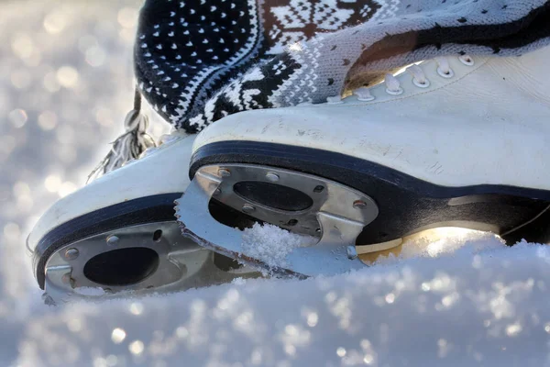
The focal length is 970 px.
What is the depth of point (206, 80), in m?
0.634
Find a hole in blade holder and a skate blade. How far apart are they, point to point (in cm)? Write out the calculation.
Hole in blade holder: pixel (273, 195), depth ≈ 52.4 cm
Skate blade: pixel (301, 217), depth ≈ 53.2 cm
Gap in the image plane ≈ 1.9 cm
Depth gap = 53.2 - 52.4 = 0.8 cm
Straight-line distance = √(gap in the image plane² + depth gap²) = √(1.9² + 0.8²) = 2.1 cm
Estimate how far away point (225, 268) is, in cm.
57.1
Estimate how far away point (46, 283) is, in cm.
56.1
